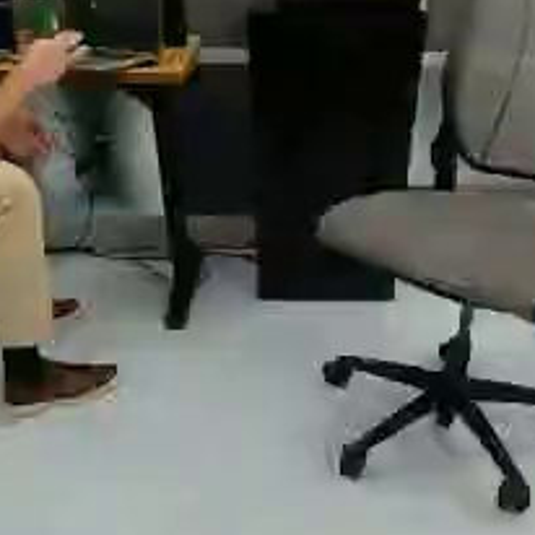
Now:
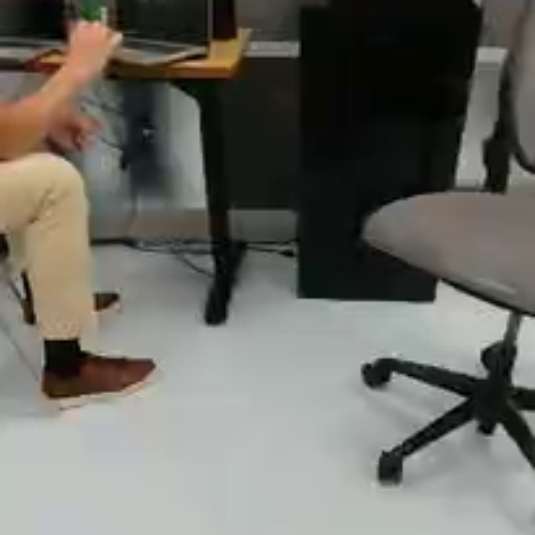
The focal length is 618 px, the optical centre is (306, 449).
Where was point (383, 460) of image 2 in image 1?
[343, 455]
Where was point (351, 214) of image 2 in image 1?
[306, 214]
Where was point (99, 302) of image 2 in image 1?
[58, 309]
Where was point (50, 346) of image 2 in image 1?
[8, 354]
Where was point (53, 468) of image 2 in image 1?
[16, 475]
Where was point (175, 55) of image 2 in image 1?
[126, 62]
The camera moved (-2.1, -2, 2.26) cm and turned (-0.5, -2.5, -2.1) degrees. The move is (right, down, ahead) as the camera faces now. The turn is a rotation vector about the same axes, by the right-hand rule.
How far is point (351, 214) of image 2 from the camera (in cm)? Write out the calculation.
Same point in image 1: (306, 214)
Lens distortion: small
Without the rotation = (306, 214) rotated by (0.5, 2.5, 2.1) degrees = (342, 208)
Parallax in x = 342 - 351 = -9 px, too small to triangulate
Depth ≈ 190.6 cm
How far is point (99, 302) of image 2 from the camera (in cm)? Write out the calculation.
Same point in image 1: (58, 309)
Lens distortion: small
Without the rotation = (58, 309) rotated by (0.5, 2.5, 2.1) degrees = (94, 297)
Parallax in x = 94 - 99 = -5 px, too small to triangulate
Depth ≈ 196.8 cm
